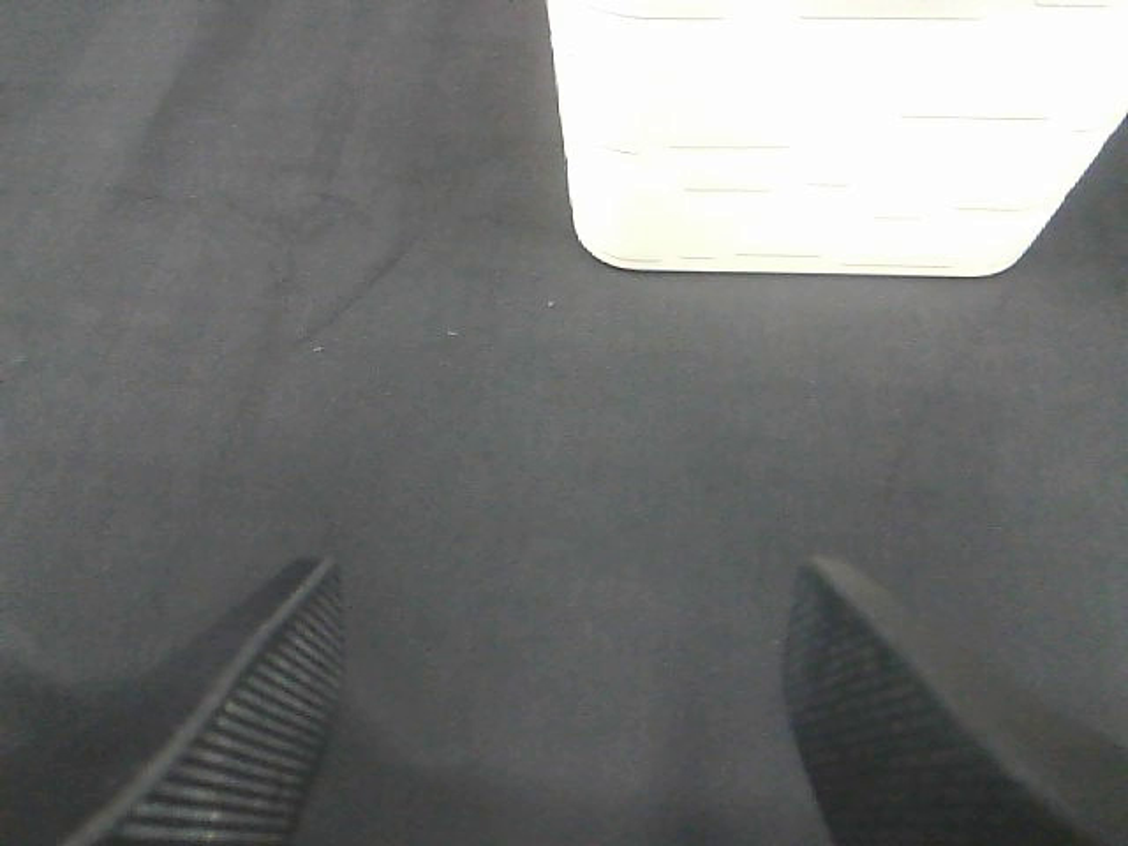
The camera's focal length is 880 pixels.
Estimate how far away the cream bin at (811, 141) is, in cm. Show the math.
Actual size ≈ 21.0 cm
Edge pixels: (563, 138), (1109, 138)
Size in pixels = 1109 - 563 = 546 px
Depth = focal length * actual size / size in pixels = 880 * 21.0 / 546 = 33.8 cm
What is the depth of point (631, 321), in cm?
41.0
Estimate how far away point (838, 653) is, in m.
0.101
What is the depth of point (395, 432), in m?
0.380
